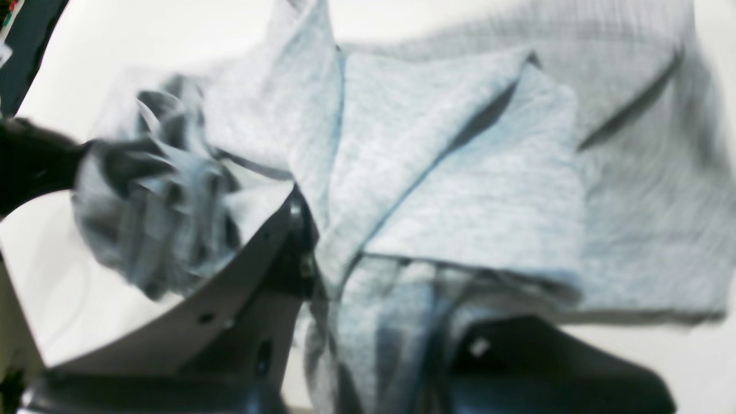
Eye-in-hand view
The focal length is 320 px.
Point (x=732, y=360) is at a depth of 13 cm.
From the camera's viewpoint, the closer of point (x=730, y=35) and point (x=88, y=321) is point (x=730, y=35).
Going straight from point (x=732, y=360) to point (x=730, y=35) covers 16 cm.
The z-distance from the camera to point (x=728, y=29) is 16 cm.
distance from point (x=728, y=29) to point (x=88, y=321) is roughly 52 cm
